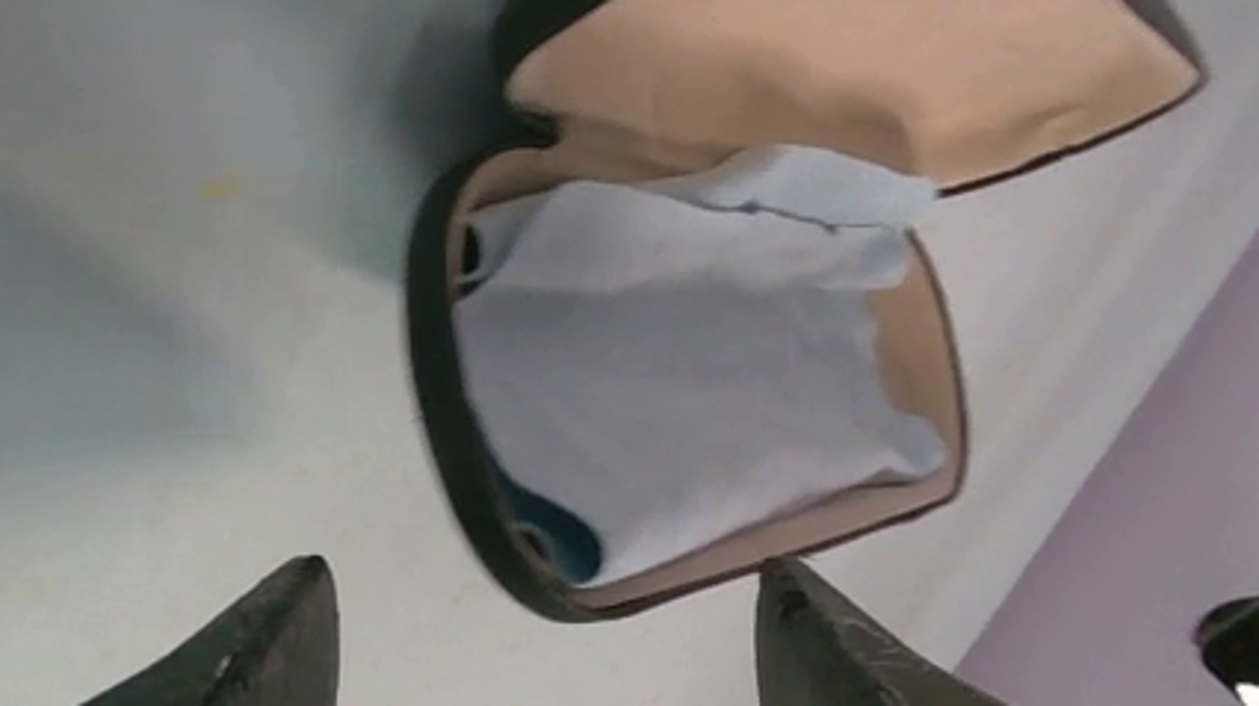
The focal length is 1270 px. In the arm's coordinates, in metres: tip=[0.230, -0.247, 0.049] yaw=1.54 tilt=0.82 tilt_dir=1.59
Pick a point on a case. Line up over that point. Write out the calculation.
Case: at (737, 19)
Going straight down, the gripper lands at: (543, 590)
Gap right in the picture ≈ 0.057 m
Gap up in the picture ≈ 0.042 m
Picture right, in the arm's axes = (cos(yaw), sin(yaw)) = (cos(1.54), sin(1.54)) = (0.031, 1.000)
Picture up, in the arm's axes = (-sin(yaw), cos(yaw)) = (-1.000, 0.031)
Move = gap right × picture right + gap up × picture up = 0.057 × (0.031, 1.000) + 0.042 × (-1.000, 0.031) = (-0.040, 0.058) m
Target = tip + move = (0.230, -0.247) + (-0.040, 0.058) = (0.190, -0.189) m
Distance to move = √((-0.040)² + 0.058²) = 0.070 m
Lined up before moving (within 0.02 m)? 0.070 ≥ 0.02, so no
